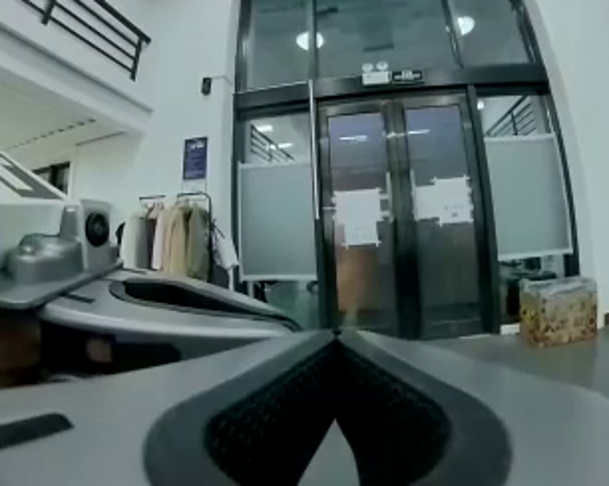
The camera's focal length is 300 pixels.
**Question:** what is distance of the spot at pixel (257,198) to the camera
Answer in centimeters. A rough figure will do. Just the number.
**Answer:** 330

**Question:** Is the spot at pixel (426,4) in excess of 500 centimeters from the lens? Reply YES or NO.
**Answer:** NO

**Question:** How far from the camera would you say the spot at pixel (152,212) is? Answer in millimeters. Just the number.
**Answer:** 2889

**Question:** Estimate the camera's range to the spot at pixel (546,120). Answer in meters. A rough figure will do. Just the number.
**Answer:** 2.53

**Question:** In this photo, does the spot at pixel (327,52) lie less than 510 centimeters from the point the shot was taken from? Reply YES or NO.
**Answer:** YES

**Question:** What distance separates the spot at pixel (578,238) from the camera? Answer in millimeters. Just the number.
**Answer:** 2349

